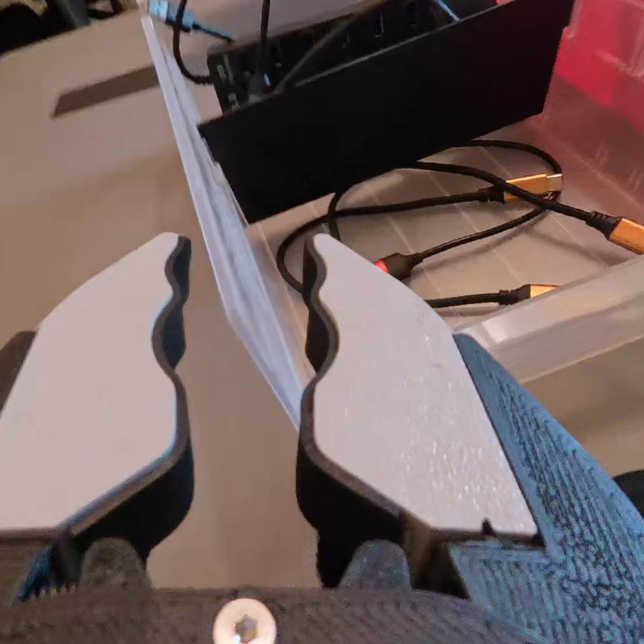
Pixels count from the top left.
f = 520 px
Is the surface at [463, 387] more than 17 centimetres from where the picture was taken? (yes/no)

No

